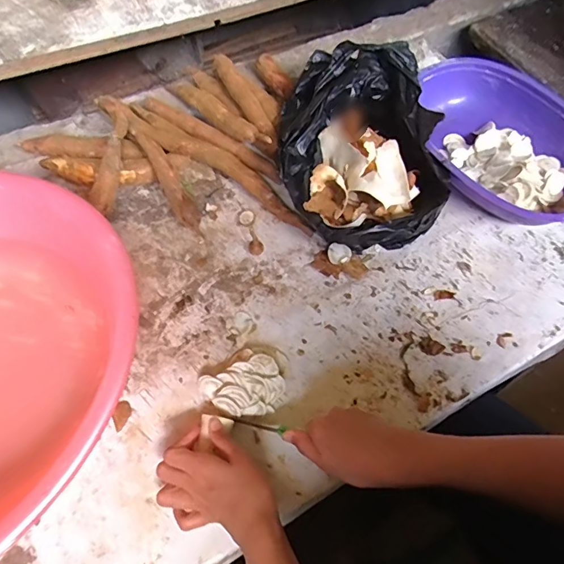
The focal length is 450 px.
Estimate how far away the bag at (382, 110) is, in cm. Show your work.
Endpoints: (355, 42), (355, 252)
Real size ≈ 28.3 cm
Apparent size = 252 - 42 = 210 px
Distance = focal length · real size / apparent size = 450 · 28.3 / 210 = 60.6 cm
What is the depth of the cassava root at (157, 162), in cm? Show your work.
Endpoints: (97, 103), (199, 230)
Real size ≈ 23.0 cm
Apparent size = √((199 - 97)² + (230 - 103)²) = 163 px
Distance = focal length · real size / apparent size = 450 · 23.0 / 163 = 63.5 cm
